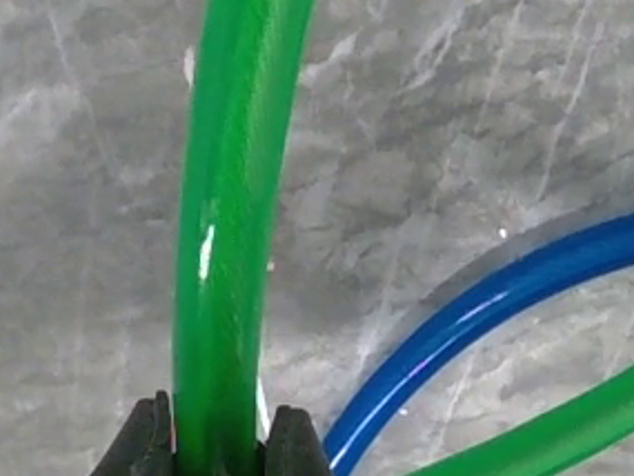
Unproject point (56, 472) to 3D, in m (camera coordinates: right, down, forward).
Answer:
(-0.091, 0.082, 0.327)

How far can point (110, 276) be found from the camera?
28.8cm

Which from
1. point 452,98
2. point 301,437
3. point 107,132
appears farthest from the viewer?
point 107,132

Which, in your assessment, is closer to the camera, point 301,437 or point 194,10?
point 301,437

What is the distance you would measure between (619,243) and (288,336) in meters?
0.10

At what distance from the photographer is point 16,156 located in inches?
10.95

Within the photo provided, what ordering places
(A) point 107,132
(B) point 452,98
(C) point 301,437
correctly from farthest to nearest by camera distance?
(A) point 107,132 > (B) point 452,98 > (C) point 301,437

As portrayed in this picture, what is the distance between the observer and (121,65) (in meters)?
0.26

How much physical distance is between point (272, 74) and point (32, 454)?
9.91 inches

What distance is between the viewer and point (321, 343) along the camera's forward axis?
0.920 ft

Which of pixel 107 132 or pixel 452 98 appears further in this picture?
pixel 107 132

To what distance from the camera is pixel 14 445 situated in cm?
32.6

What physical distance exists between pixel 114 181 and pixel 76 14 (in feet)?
0.15

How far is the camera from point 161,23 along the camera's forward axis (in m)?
0.25

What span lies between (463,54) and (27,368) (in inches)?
6.76

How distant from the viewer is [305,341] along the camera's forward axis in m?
0.28

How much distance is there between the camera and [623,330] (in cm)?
25.8

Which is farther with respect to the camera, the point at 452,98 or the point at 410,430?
the point at 410,430

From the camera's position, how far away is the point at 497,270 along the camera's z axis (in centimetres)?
25.9

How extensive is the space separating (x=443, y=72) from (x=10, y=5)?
0.12 m

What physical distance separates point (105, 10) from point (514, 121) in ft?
0.36

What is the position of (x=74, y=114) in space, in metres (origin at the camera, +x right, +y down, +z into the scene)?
(-0.068, -0.034, 0.268)

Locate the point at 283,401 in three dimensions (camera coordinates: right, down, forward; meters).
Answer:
(-0.010, 0.050, 0.292)
